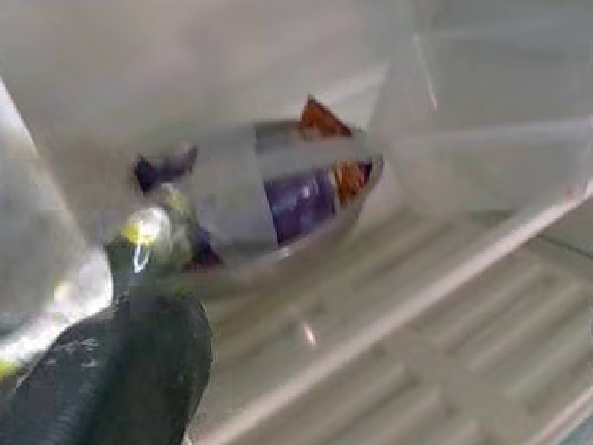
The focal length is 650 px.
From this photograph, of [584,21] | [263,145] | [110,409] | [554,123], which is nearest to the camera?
[110,409]

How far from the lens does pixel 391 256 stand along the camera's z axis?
1.898ft

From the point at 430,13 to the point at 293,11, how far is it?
12.6cm

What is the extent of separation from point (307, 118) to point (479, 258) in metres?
0.144

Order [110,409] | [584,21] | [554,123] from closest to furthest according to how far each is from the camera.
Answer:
[110,409] → [554,123] → [584,21]

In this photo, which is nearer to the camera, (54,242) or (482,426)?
(54,242)

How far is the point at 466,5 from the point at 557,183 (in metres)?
0.275

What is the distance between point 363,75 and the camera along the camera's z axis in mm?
549

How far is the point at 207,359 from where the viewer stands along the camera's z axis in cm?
10.8

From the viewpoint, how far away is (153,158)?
0.444 m

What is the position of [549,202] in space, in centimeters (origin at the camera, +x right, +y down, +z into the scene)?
(12.4, -1.0, 31.1)

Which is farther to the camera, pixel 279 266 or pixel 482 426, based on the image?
pixel 482 426

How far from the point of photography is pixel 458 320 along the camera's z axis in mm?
485

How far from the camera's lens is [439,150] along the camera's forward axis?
30.9cm

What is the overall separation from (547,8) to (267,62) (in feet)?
0.688

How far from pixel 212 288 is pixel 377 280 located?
27.9cm

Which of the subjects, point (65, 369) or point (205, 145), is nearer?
point (65, 369)

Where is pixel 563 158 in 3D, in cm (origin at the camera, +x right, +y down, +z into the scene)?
(12.4, -3.0, 29.5)

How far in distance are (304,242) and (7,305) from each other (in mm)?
206

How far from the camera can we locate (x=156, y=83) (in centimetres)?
47.5

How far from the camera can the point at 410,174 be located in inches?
12.56

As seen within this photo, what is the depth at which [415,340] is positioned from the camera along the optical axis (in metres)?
0.475

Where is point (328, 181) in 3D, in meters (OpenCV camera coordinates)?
(0.016, -0.020, 0.329)
